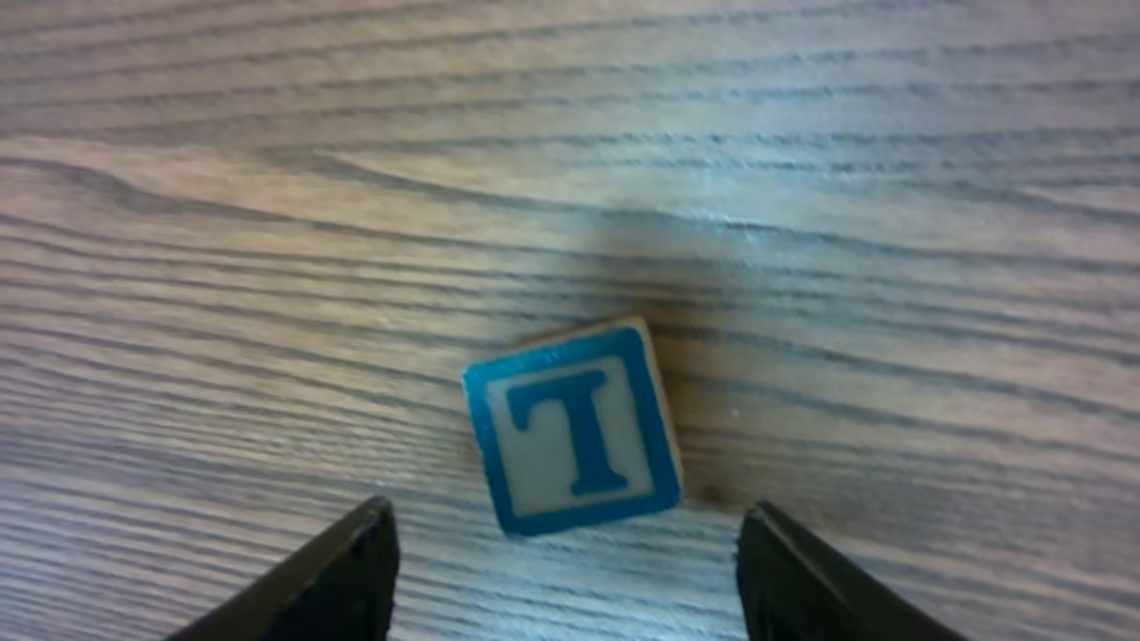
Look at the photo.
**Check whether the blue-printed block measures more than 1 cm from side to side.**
Yes

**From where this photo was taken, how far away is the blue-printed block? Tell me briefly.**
Looks like 8.9 cm.

